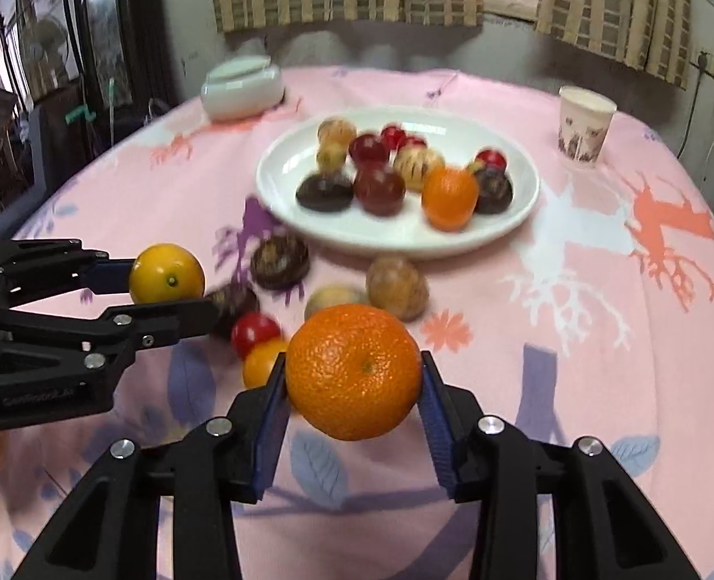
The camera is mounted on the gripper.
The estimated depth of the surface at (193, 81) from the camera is 1.208m.
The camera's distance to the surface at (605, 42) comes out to 0.501m.
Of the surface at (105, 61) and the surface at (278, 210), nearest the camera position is the surface at (278, 210).
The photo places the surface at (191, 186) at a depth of 0.335m.
